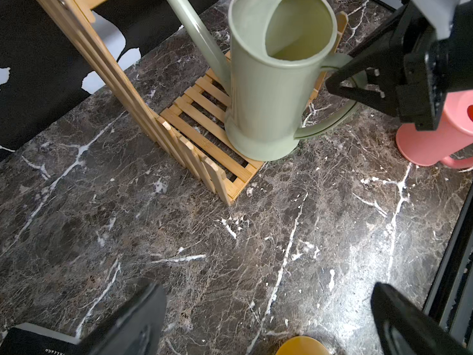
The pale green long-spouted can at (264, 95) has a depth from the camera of 0.24 meters.
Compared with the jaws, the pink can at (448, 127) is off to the right.
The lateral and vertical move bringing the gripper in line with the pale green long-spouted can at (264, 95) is 0.00 meters left and 0.05 meters up.
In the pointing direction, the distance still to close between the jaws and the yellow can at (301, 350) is 0.09 meters.
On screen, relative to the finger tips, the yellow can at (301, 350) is lower.
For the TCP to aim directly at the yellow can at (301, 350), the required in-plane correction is 0.04 meters right and 0.23 meters down.
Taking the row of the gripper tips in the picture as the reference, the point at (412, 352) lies below it.
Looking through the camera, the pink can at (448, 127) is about 0.34 meters away.
